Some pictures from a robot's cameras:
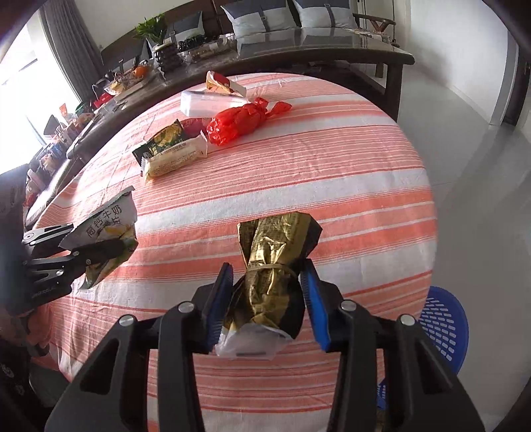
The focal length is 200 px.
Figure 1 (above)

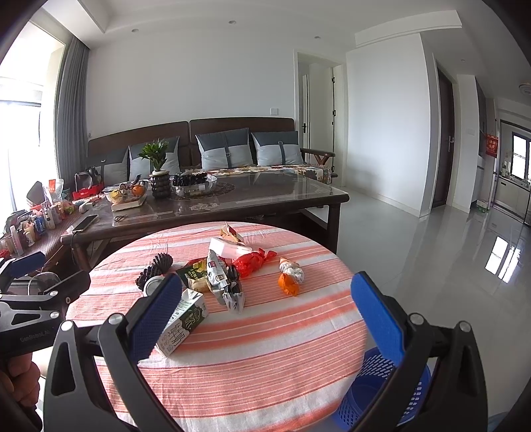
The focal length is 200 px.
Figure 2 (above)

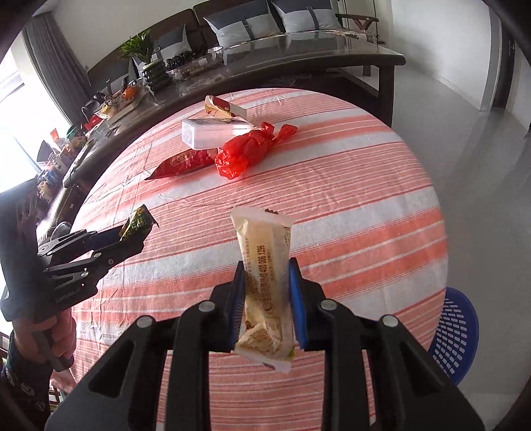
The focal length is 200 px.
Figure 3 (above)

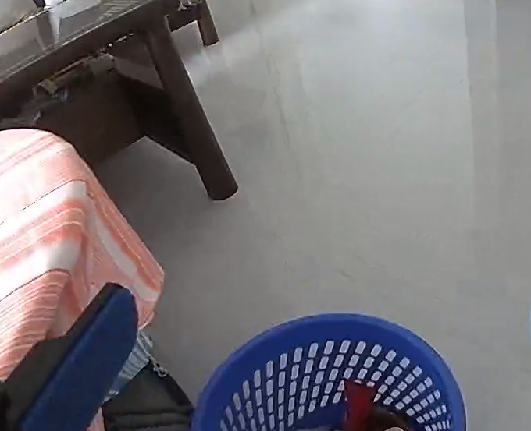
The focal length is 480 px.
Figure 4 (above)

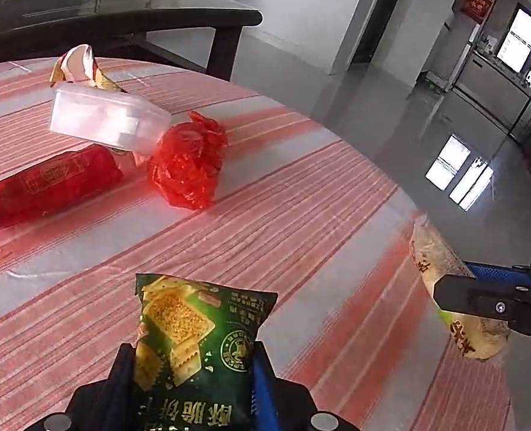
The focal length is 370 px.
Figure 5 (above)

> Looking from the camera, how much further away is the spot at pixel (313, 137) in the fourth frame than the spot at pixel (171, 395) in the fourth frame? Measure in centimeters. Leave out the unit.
51.5
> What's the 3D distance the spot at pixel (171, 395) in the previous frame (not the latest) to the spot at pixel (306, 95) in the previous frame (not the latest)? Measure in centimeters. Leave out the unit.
101.3
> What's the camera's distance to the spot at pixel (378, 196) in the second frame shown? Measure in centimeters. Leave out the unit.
252.7
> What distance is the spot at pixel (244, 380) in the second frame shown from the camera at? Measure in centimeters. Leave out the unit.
21.3
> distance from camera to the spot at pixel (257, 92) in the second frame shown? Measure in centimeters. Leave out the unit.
219.5
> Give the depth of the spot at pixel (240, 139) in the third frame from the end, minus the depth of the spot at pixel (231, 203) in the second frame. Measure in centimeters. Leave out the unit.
-57.7
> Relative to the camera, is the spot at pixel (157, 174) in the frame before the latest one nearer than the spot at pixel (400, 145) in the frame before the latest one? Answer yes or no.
No
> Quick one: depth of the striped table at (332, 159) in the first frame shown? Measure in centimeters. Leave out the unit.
20.4
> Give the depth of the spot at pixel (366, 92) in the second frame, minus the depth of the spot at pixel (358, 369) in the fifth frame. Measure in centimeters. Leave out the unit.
203.5
